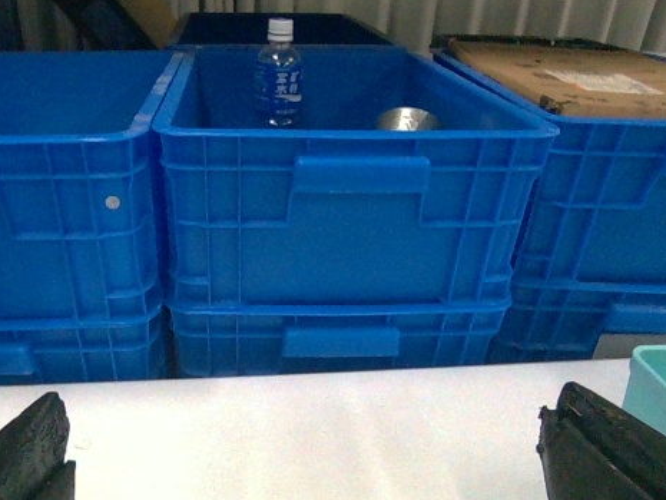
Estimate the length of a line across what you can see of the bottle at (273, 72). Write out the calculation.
Real size ~ 5.7 cm
Opposite edges: (255, 72), (301, 72)
Size in pixels = 301 - 255 = 46 px
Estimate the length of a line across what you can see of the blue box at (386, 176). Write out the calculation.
Real size ~ 29.5 cm
Opposite edges: (166, 176), (536, 176)
Size in pixels = 536 - 166 = 370 px
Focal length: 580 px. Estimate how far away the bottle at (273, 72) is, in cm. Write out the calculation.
Depth = focal length * real size / size in pixels = 580 * 5.7 / 46 = 71.9 cm
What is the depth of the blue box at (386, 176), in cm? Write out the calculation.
Depth = focal length * real size / size in pixels = 580 * 29.5 / 370 = 46.2 cm
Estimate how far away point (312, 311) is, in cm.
50.7
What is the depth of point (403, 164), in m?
0.433
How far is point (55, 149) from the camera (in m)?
0.404
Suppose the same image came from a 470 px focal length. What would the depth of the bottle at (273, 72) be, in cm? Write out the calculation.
Depth = focal length * real size / size in pixels = 470 * 5.7 / 46 = 58.2 cm
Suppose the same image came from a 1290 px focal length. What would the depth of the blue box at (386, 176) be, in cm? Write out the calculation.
Depth = focal length * real size / size in pixels = 1290 * 29.5 / 370 = 102.9 cm
